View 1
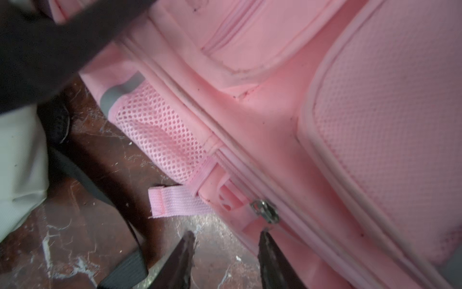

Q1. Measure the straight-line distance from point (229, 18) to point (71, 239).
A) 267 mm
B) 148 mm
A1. A

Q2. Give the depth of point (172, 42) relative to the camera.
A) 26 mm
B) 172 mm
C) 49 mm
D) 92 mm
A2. D

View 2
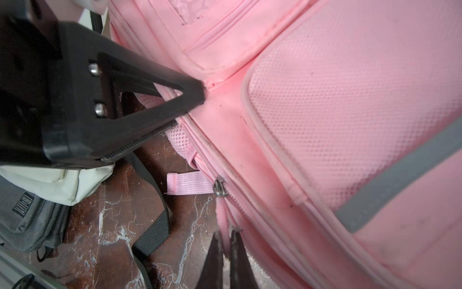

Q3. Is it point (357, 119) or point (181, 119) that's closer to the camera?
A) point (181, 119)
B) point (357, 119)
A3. B

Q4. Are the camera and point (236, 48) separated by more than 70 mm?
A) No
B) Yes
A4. B

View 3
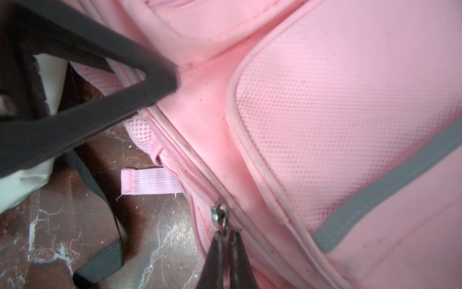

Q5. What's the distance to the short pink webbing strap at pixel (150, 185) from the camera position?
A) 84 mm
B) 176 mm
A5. B

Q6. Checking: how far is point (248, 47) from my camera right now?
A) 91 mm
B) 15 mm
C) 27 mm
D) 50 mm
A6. A

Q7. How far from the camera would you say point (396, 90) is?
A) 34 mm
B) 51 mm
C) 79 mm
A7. C

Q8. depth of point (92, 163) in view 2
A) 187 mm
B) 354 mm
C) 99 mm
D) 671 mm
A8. C

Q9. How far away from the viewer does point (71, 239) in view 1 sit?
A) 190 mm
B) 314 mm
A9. A

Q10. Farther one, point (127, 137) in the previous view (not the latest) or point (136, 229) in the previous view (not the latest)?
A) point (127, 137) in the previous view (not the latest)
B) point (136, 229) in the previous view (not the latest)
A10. B

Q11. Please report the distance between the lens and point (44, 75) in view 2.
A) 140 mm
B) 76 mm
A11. B

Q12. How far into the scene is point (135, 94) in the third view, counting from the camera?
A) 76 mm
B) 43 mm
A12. A

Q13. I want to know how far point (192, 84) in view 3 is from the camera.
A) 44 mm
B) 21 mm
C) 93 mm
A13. C

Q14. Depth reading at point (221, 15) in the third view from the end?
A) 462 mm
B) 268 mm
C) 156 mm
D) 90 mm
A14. D

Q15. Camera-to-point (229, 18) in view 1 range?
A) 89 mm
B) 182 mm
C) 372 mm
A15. A

